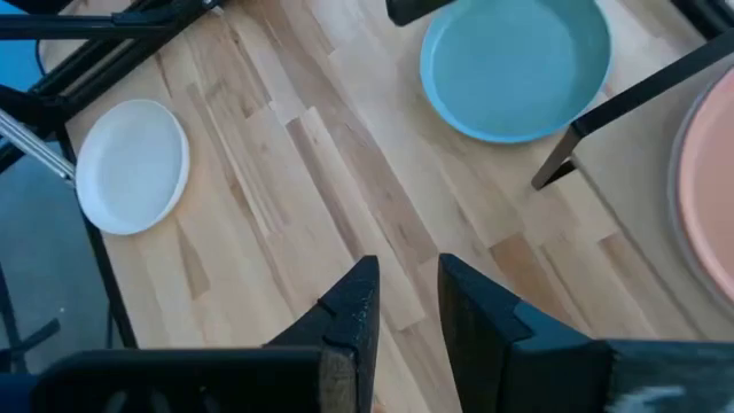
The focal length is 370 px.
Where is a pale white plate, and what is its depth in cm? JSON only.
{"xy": [131, 164], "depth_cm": 52.3}
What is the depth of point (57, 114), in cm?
55.6
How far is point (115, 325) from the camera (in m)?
0.50
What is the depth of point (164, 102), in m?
0.52
